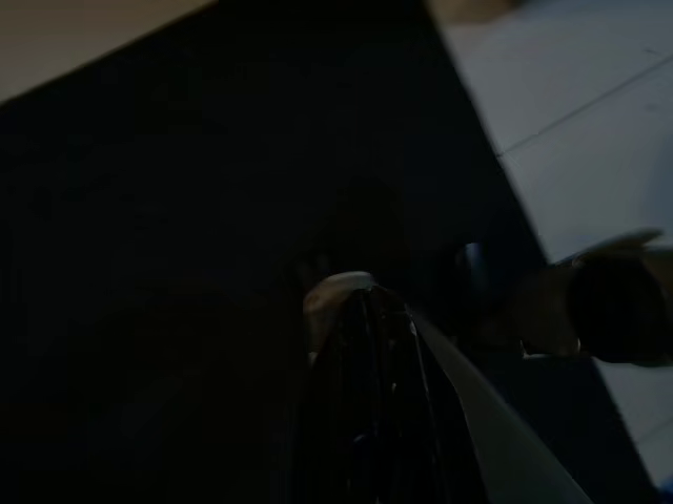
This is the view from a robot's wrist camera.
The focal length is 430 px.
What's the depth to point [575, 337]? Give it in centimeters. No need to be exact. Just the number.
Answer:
31
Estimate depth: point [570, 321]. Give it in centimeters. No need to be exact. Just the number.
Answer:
31
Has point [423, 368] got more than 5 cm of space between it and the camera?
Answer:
Yes
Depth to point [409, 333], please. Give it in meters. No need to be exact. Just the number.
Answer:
0.09
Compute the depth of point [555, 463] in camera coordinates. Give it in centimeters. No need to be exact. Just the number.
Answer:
7
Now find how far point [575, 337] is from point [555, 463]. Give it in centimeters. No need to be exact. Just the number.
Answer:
28
